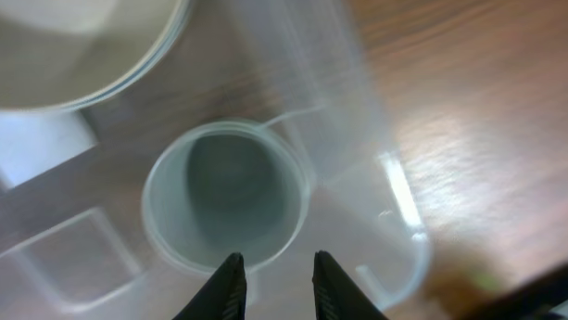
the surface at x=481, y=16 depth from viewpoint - 10.9 in
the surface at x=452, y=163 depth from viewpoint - 11.8 in
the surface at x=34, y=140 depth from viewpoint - 8.9 in
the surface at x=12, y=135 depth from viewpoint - 8.8 in
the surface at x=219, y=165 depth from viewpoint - 10.0 in
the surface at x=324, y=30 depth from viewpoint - 9.9 in
